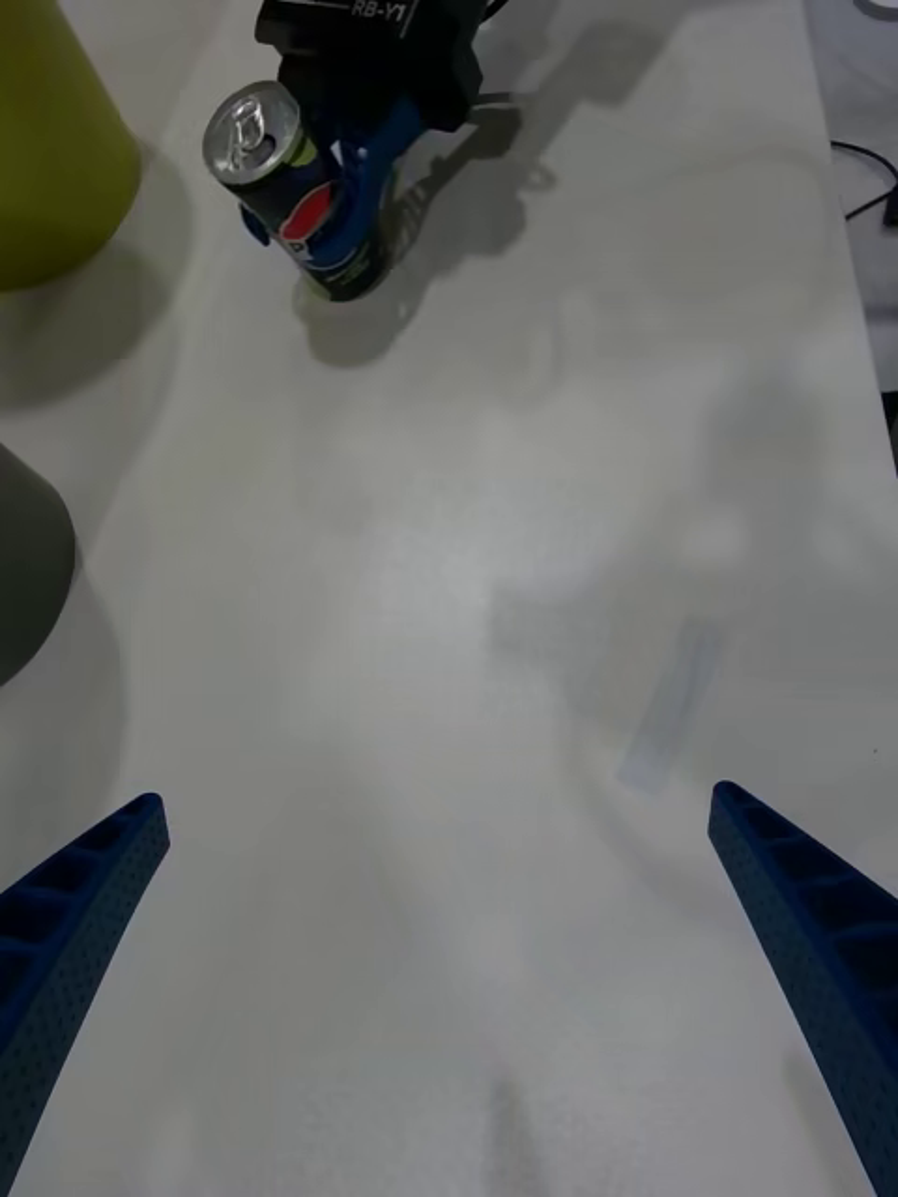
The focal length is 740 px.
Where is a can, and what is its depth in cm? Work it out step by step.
Position in the image: (262, 146)
Opposite edges: (259, 219), (338, 165)
Span in pixels = √((338 - 259)² + (219 - 165)²) = 96 px
Real span ≈ 4.7 cm
Distance = focal length × real span / span in pixels = 740 × 4.7 / 96 = 36.2 cm
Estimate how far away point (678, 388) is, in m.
0.368
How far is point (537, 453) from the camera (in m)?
0.375
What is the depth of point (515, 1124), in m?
0.282
